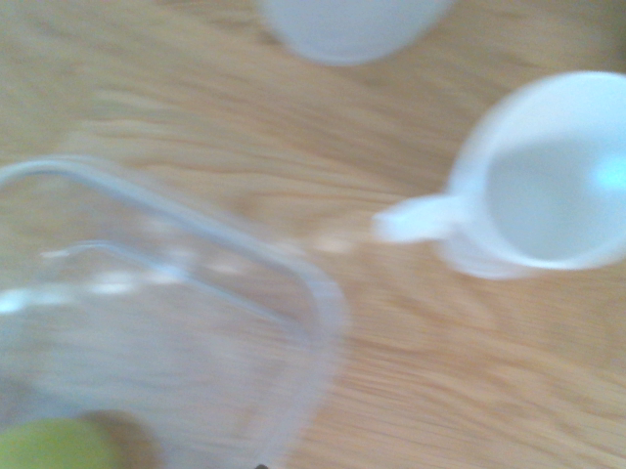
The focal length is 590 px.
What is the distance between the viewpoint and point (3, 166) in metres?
0.32

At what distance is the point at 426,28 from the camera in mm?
316

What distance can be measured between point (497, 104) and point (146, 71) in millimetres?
188

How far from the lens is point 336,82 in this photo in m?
0.32

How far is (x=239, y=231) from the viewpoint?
1.031 feet

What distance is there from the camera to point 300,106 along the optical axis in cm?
31.7

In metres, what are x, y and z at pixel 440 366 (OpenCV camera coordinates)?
(0.065, 0.071, 0.308)

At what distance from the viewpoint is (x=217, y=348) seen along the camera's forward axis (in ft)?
1.04

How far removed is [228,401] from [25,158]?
0.17 meters

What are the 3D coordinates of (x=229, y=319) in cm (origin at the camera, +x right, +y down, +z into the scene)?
(-4.6, 4.8, 31.8)

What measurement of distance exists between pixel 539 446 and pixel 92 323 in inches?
9.50

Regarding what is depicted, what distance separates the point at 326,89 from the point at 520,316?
0.513ft

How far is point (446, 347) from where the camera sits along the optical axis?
30.8 cm

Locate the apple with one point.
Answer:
(53,446)

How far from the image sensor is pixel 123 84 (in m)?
0.32
